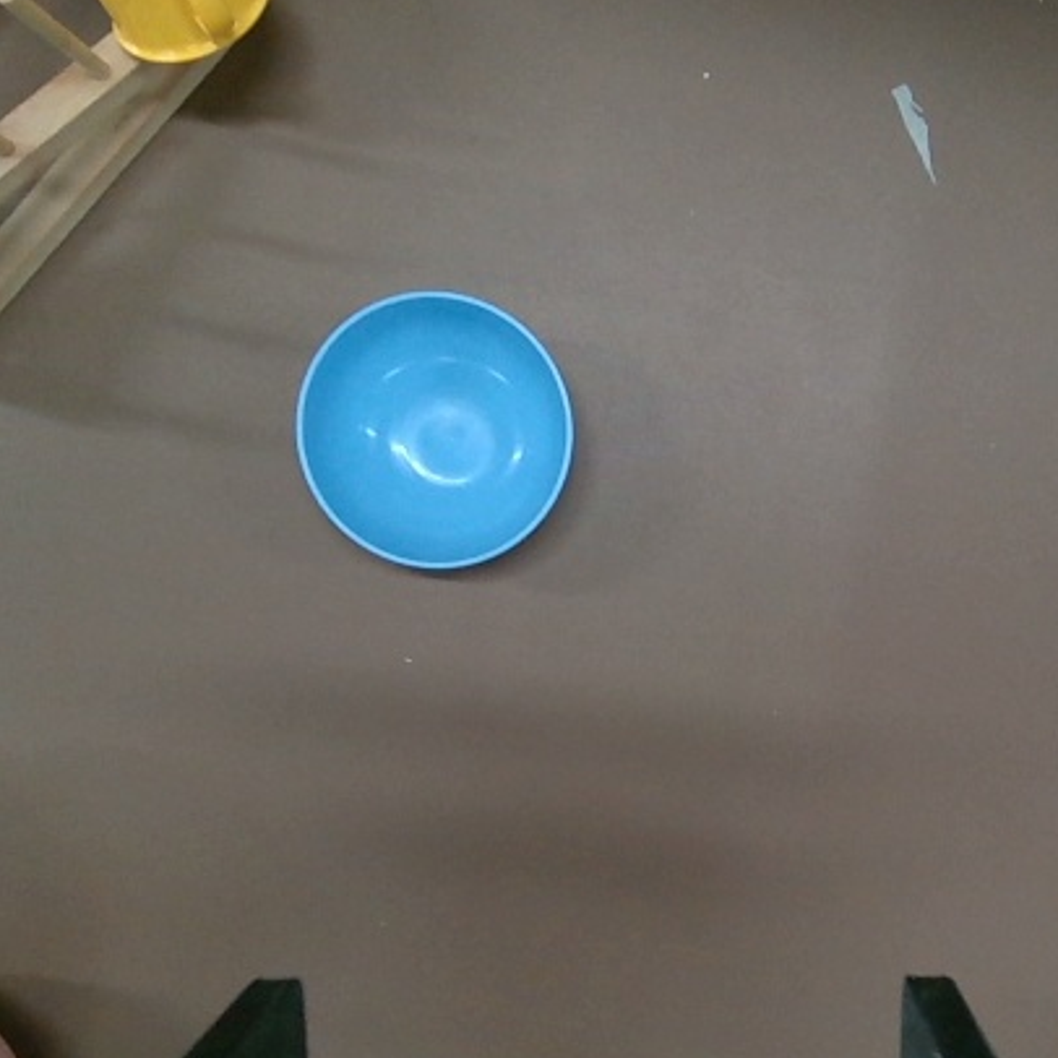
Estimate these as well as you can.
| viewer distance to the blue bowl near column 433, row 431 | 53.2 cm |
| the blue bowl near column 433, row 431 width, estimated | 13.6 cm |
